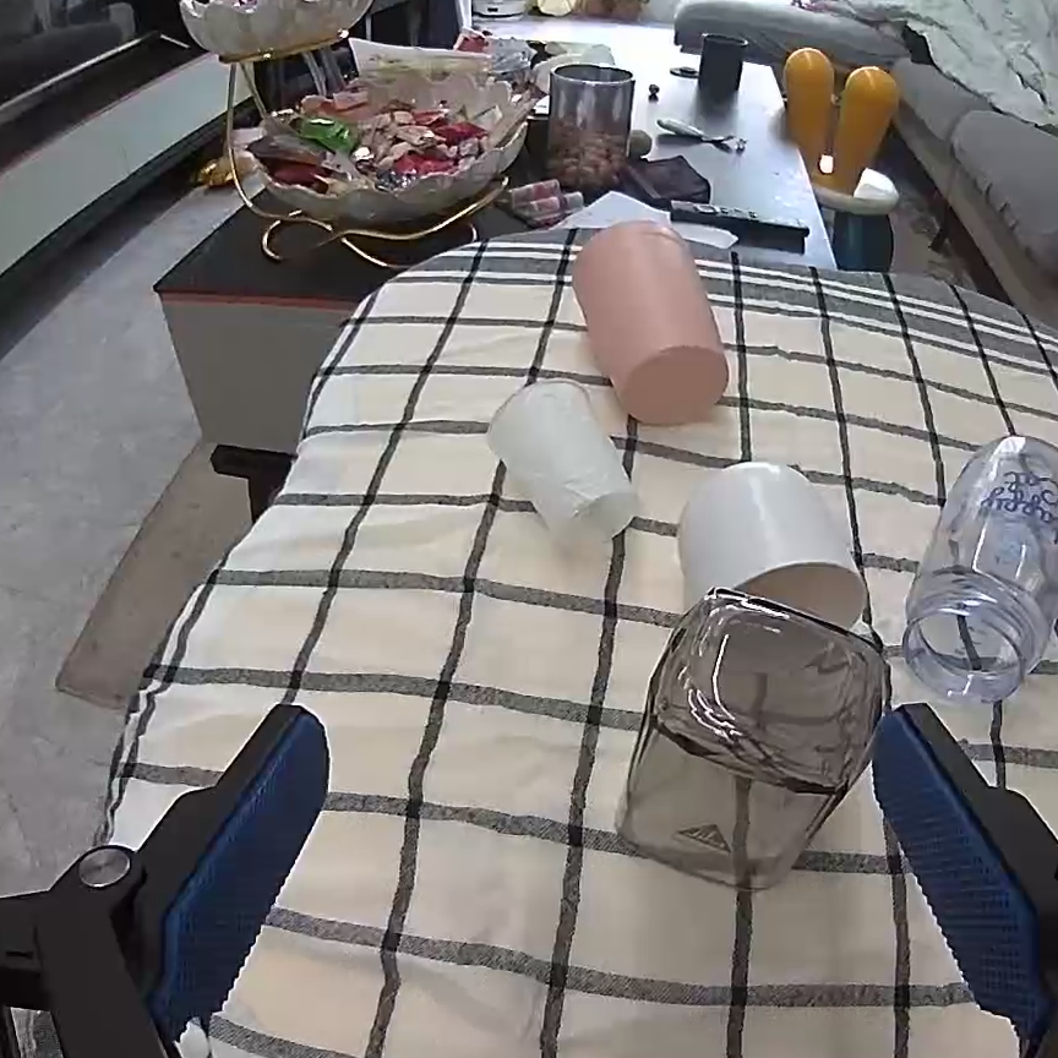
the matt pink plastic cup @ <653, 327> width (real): 6.7 centimetres
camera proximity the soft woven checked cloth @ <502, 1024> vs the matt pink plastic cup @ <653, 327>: the soft woven checked cloth
